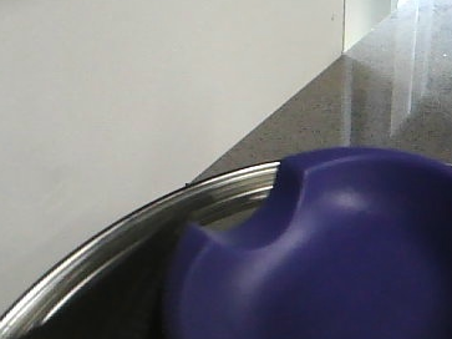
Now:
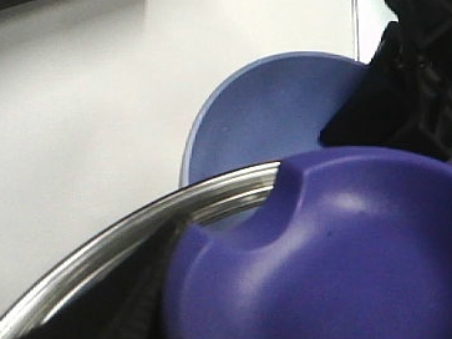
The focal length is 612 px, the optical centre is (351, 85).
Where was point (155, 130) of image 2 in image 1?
[121, 74]
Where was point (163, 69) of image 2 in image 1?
[134, 4]
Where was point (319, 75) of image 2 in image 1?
moved
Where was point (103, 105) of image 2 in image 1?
[61, 40]
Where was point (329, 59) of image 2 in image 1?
moved
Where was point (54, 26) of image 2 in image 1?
out of view
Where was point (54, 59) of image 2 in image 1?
out of view
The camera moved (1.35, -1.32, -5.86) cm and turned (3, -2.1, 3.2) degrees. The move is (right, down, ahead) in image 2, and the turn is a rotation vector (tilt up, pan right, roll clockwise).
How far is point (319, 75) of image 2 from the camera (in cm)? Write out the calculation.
Same point in image 1: it moved, so can't triangulate
Estimated depth ≈ 31.8 cm
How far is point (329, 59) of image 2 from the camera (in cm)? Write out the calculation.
Same point in image 1: it moved, so can't triangulate
Estimated depth ≈ 31.1 cm
